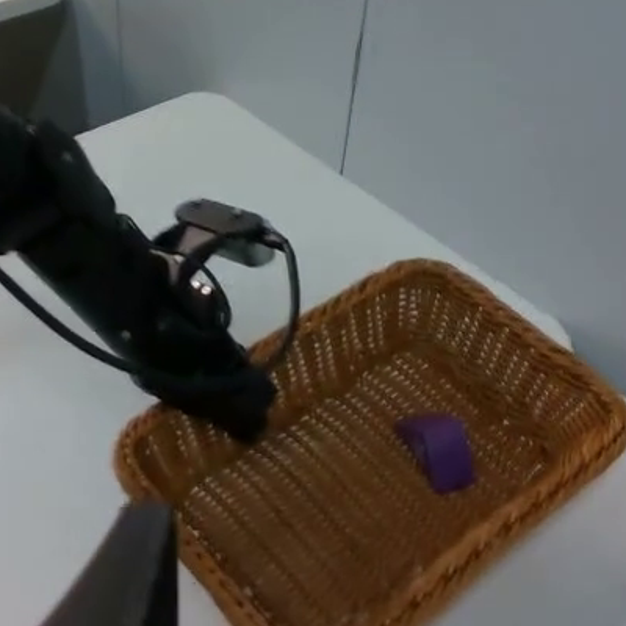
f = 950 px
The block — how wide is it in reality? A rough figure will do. 39 millimetres.
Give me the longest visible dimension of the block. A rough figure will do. 59 millimetres.
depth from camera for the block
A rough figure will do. 664 millimetres.
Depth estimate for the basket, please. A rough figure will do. 684 millimetres.
